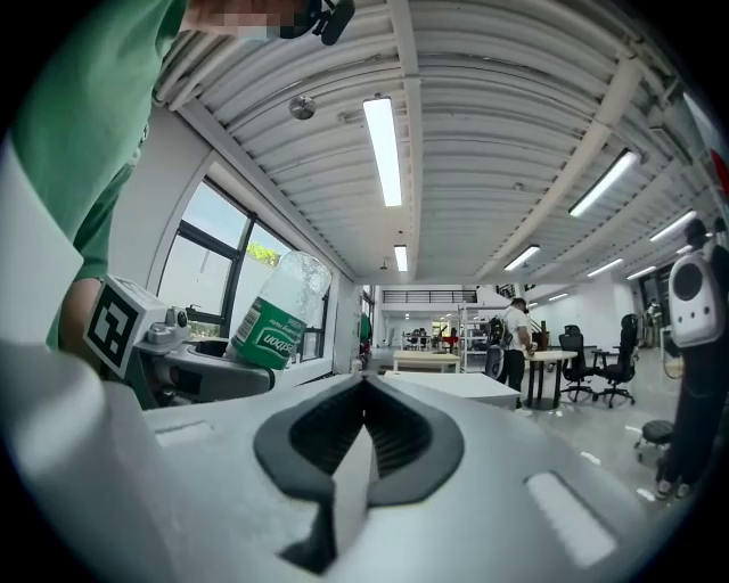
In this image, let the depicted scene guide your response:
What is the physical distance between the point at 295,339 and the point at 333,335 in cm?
398.4

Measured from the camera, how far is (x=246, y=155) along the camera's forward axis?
1.365m

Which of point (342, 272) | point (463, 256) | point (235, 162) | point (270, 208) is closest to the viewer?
point (235, 162)

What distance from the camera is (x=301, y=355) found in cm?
307.2

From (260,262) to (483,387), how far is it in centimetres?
286.7

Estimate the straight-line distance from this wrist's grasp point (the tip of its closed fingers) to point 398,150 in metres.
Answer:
1.622

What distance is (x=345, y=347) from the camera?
147.37 inches

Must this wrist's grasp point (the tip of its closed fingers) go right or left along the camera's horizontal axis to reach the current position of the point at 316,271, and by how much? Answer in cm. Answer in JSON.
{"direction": "left", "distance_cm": 4.6}

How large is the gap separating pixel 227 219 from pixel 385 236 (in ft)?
8.183

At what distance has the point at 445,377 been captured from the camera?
1144 mm

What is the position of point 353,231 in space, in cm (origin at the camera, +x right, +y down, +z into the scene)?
(-26.3, -107.2, 298.8)

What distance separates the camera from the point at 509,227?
235.6cm

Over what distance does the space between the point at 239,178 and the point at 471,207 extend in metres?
2.998

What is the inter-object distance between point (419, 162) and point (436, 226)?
1.437 m

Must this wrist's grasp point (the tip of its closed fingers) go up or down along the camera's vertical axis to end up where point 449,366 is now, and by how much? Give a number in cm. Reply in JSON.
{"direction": "down", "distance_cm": 194.3}

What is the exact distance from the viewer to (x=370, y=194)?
2.085 m

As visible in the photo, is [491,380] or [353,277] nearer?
[491,380]

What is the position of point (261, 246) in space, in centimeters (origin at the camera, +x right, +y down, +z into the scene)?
(-159.7, -66.7, 228.1)

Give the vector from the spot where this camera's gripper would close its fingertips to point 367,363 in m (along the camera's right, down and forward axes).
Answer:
(-0.020, 2.039, 4.597)

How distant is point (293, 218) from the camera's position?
234.7 centimetres

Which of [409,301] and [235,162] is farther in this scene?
[409,301]

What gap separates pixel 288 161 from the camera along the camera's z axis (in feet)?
5.105

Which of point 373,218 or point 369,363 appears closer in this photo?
point 373,218

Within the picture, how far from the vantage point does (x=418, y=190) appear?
175.0 cm

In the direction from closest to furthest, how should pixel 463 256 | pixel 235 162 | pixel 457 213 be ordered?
1. pixel 235 162
2. pixel 457 213
3. pixel 463 256

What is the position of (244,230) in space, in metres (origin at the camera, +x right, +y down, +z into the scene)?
(-1.637, -0.801, 1.909)

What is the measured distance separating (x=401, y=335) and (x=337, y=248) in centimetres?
362.7
